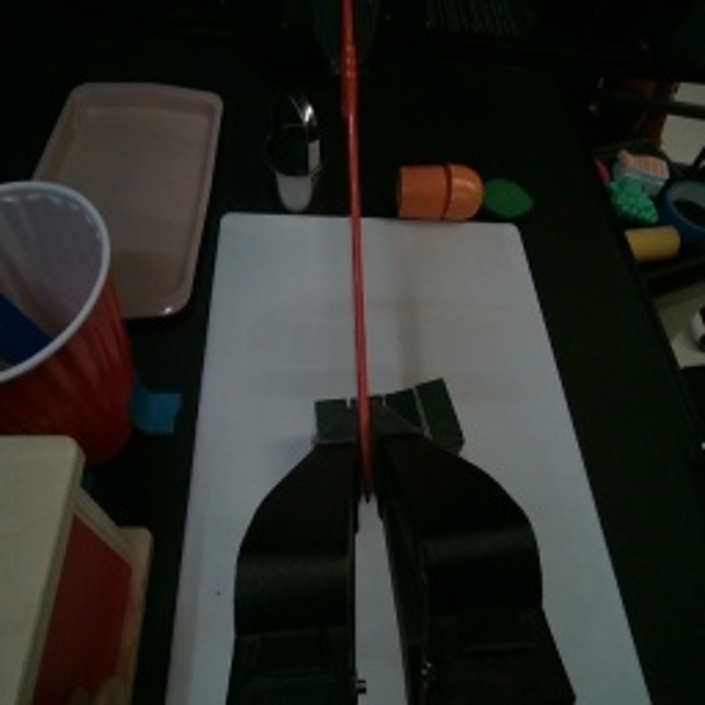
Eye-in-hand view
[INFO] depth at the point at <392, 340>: 0.32 m
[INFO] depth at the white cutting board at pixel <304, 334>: 0.31 m
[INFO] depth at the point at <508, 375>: 0.31 m
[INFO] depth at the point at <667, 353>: 0.33 m
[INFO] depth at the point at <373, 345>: 0.31 m
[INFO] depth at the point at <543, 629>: 0.07 m
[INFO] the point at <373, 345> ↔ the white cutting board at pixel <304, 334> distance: 0.05 m
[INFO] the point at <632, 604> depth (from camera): 0.25 m
